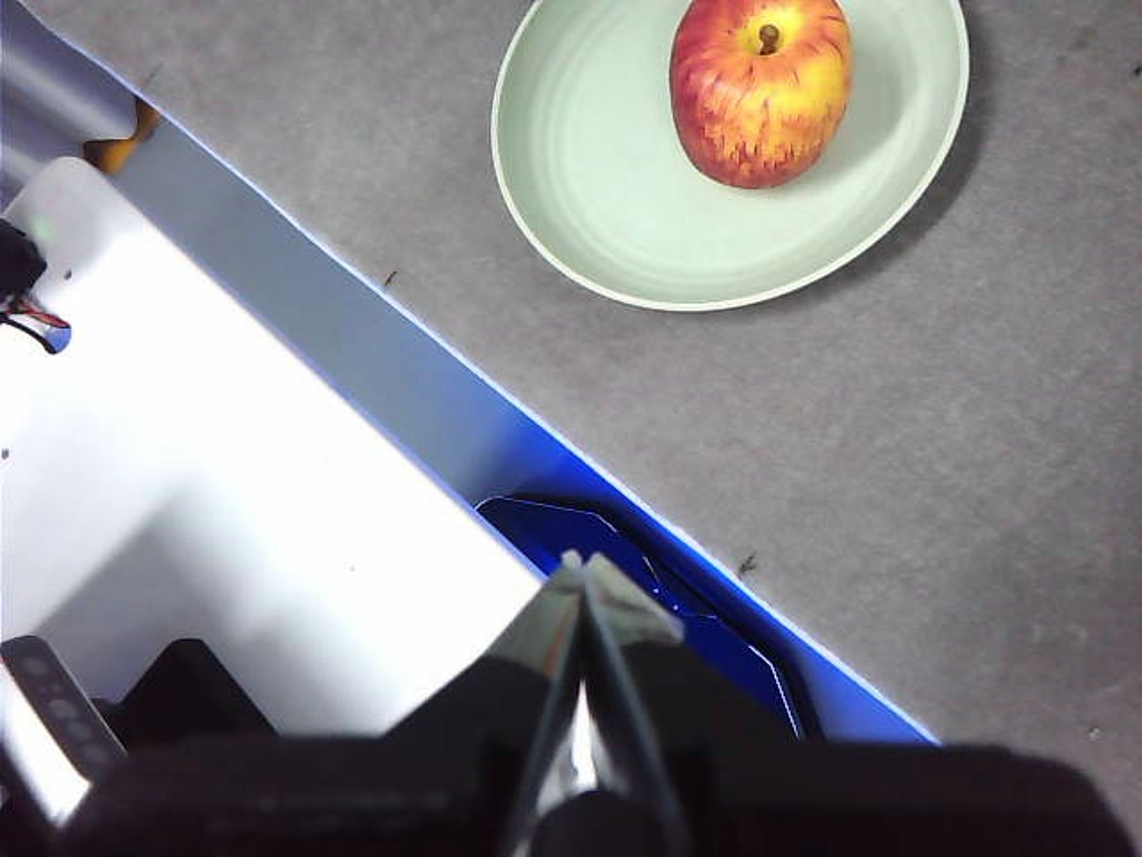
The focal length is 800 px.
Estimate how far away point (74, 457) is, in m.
0.432
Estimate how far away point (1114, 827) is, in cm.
5.5
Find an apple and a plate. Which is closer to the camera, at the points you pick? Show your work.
Apple: pixel (759, 86), depth ≈ 28.7 cm
Plate: pixel (607, 179), depth ≈ 37.2 cm
Compare the depths: 28.7 < 37.2
Answer: apple
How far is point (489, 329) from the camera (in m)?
0.372
